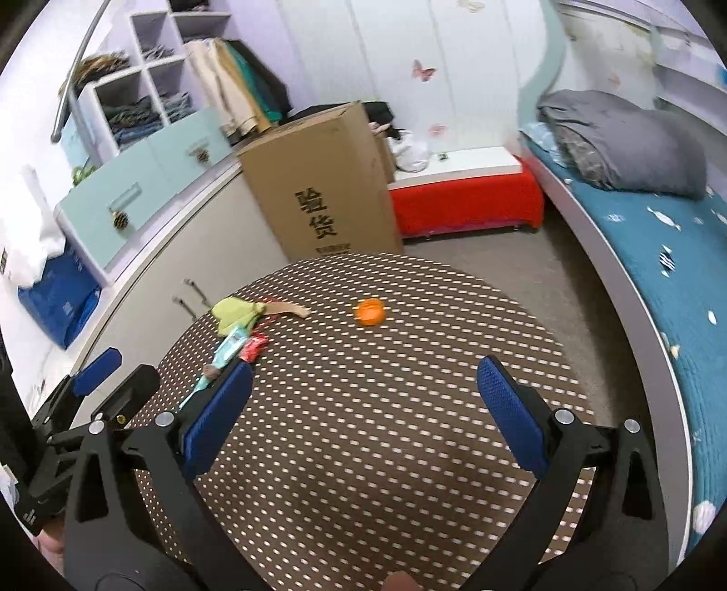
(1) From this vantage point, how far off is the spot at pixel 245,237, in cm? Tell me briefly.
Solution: 97.2 centimetres from the camera.
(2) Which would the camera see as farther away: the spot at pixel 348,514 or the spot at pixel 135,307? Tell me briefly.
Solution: The spot at pixel 135,307, I'd say.
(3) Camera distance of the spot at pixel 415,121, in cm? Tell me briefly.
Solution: Roughly 135.0 centimetres from the viewpoint.
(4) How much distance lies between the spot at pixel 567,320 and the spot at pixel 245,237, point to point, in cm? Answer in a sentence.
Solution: It's about 130.8 centimetres.
